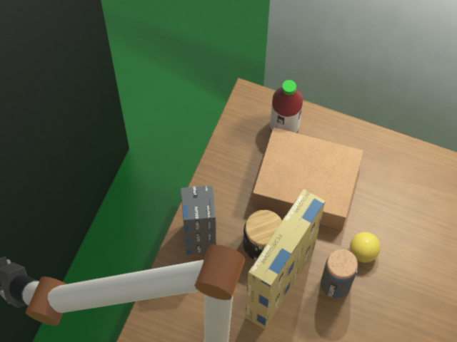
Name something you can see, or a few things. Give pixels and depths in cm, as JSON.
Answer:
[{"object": "jar", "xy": [339, 273], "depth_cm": 196.2}, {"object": "ball", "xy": [365, 246], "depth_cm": 206.3}]

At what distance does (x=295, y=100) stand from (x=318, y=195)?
219mm

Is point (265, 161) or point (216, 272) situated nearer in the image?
point (216, 272)

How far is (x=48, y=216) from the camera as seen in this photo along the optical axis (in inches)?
96.58

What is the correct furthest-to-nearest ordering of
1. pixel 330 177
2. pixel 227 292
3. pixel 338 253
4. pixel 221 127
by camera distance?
pixel 221 127 → pixel 330 177 → pixel 338 253 → pixel 227 292

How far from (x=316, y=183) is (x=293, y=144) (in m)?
0.108

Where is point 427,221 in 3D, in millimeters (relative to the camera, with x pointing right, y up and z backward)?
(451, -116, -2160)

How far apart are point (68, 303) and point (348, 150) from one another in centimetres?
88.7

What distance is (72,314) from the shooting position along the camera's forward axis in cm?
273.5

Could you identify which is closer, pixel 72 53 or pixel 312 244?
pixel 312 244

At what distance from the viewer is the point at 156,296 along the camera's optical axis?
1404 millimetres

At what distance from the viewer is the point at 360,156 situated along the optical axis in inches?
84.66

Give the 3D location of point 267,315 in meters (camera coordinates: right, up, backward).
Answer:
(0.080, -0.298, -1.962)

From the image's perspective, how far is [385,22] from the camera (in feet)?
7.663

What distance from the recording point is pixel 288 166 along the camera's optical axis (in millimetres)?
2138

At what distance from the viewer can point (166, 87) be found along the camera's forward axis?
3.070 metres

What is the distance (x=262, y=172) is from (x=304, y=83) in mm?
656

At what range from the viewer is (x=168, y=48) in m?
3.137
